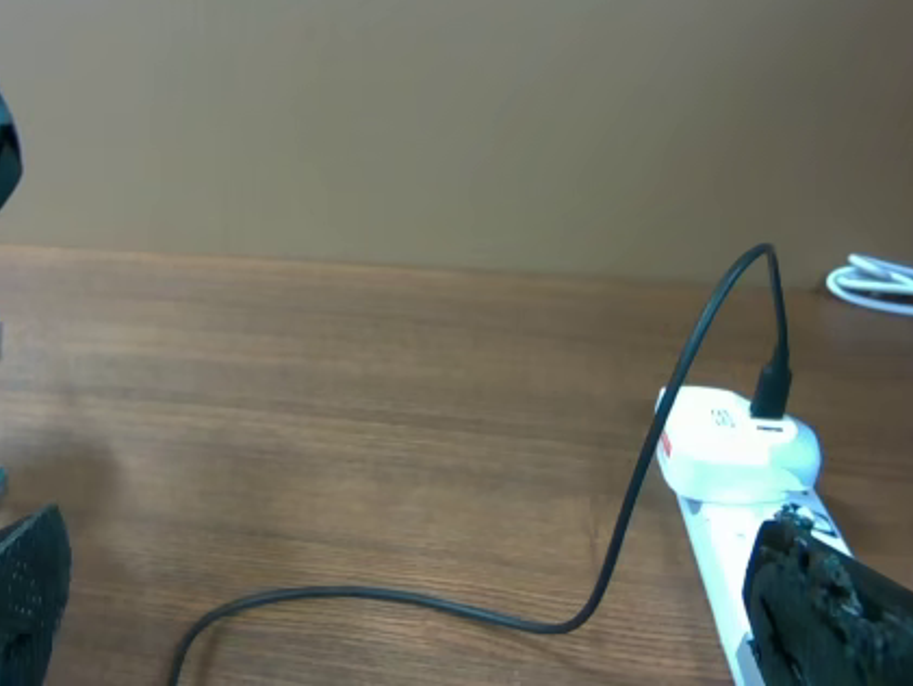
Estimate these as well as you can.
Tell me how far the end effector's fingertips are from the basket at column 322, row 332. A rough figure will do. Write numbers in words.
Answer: Can't see any basket.
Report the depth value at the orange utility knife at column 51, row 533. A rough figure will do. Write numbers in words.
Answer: Not in the image.
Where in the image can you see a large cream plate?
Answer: No large cream plate in view.
